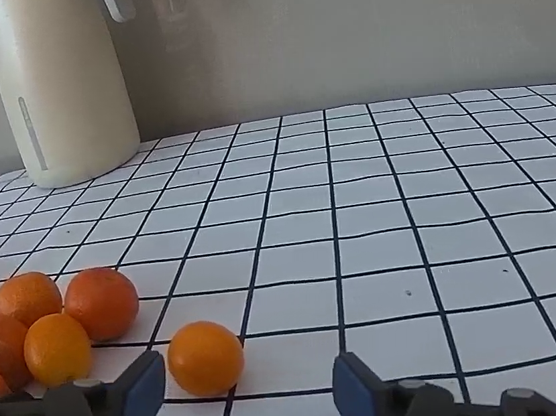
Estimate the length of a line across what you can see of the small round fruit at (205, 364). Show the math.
Real size ~ 3.1 cm
Endpoints: (205, 321), (205, 396)
Size in pixels = 396 - 321 = 75 px
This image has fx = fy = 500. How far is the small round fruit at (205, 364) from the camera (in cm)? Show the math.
Depth = focal length * real size / size in pixels = 500 * 3.1 / 75 = 20.7 cm
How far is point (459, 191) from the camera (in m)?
0.310
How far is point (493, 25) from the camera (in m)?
0.475
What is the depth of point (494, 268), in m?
0.233
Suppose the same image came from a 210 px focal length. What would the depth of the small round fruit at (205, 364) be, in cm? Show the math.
Depth = focal length * real size / size in pixels = 210 * 3.1 / 75 = 8.7 cm
